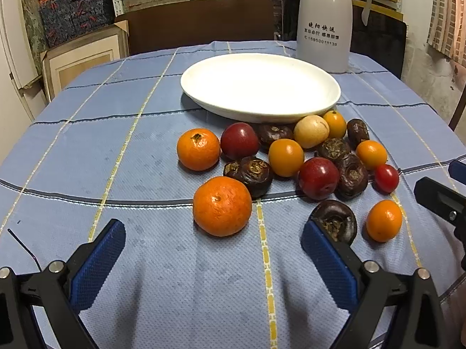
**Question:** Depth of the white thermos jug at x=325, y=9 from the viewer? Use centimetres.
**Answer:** 33.6

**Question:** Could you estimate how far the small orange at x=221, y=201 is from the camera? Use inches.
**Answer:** 6.0

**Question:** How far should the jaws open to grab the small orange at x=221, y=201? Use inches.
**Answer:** 1.7

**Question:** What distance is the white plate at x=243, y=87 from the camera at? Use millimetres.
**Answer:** 356

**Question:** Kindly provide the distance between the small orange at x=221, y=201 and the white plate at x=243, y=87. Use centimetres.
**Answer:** 26.0

